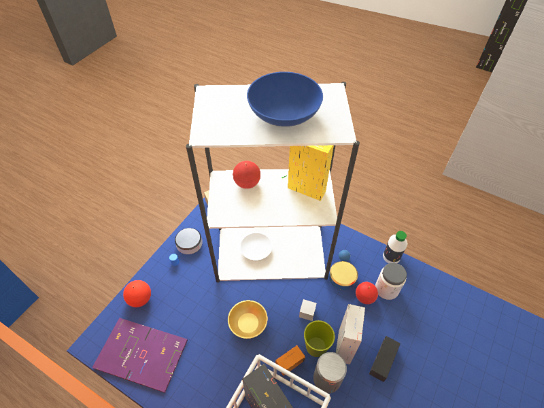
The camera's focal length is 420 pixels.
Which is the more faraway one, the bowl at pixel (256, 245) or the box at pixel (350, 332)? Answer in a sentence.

The farther one is the bowl.

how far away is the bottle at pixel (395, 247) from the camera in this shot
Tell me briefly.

Depth: 1.26m.

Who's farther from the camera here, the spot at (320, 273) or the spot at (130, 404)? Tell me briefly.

The spot at (130, 404), I'd say.

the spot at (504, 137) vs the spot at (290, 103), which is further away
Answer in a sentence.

The spot at (504, 137) is further away.

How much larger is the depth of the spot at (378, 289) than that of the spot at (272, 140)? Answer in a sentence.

It's 0.40m deeper.

